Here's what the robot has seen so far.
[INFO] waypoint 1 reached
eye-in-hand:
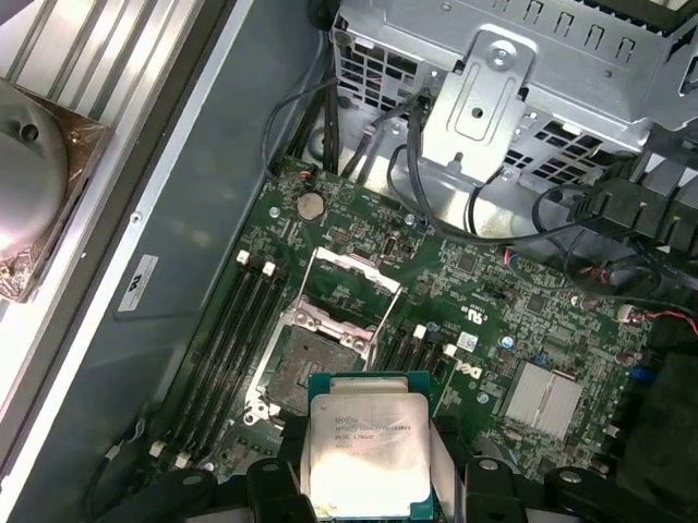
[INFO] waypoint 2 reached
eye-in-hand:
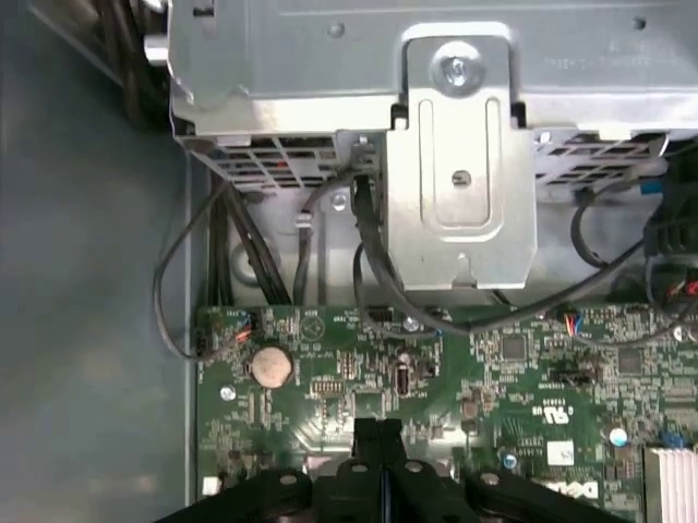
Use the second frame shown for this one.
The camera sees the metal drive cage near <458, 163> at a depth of 14.1 centimeters.
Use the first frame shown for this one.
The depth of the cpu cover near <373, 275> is 27.2 centimeters.
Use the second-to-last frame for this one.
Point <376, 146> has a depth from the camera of 34.2 centimeters.
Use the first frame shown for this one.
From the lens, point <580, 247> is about 32.2 centimeters away.
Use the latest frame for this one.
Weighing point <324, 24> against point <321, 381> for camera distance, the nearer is point <324, 24>.
